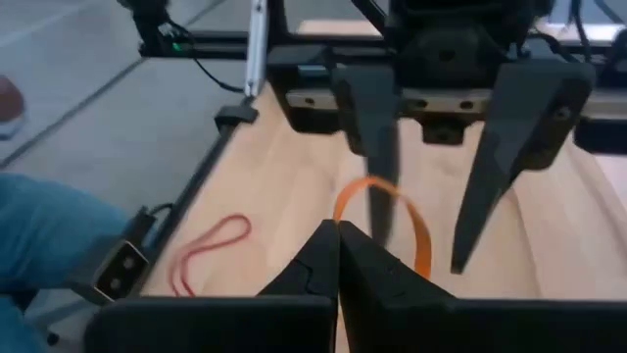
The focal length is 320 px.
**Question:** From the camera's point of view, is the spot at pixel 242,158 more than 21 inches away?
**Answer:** no

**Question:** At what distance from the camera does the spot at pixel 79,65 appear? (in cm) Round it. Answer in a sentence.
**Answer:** The camera is separated from the spot at pixel 79,65 by 232 centimeters.

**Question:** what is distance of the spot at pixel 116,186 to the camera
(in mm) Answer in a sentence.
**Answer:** The spot at pixel 116,186 has a depth from the camera of 1440 millimeters.

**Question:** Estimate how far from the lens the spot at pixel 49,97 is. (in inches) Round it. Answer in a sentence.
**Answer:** The spot at pixel 49,97 is at a depth of 80 inches.

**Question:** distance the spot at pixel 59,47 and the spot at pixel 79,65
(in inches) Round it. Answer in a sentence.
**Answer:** The spot at pixel 59,47 and the spot at pixel 79,65 are 18 inches apart.

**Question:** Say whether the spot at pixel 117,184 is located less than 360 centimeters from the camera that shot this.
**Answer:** yes

